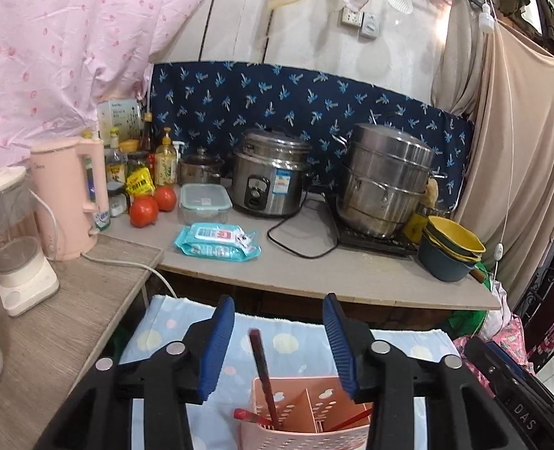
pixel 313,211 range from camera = 943 millimeters
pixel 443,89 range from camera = 863 millimeters
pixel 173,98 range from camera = 910 millimeters
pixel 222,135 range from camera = 991 millimeters
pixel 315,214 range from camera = 928 millimeters
